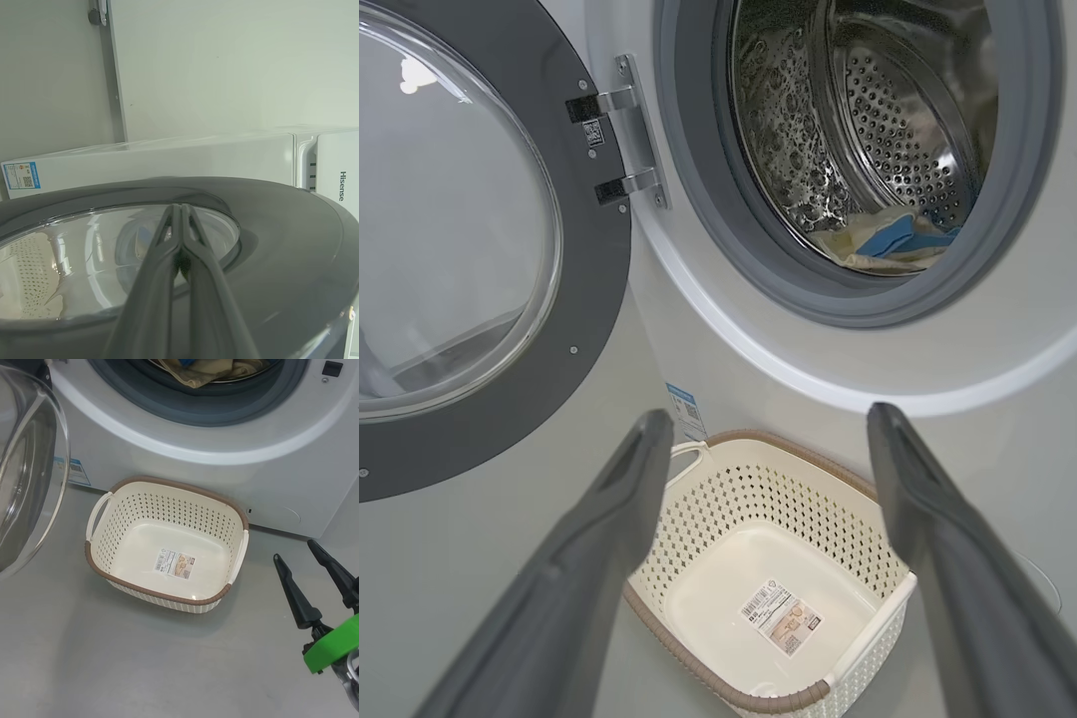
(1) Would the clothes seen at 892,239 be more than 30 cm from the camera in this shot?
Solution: yes
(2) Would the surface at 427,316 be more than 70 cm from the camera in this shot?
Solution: no
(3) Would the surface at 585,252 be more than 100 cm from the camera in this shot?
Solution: no
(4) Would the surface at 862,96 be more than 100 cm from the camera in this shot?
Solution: no
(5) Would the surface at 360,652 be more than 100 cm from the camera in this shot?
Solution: no
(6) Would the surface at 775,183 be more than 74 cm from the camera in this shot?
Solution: no
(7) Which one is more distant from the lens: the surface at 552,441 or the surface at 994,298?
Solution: Between the surface at 552,441 and the surface at 994,298, the one lying at greater depth is the surface at 552,441.
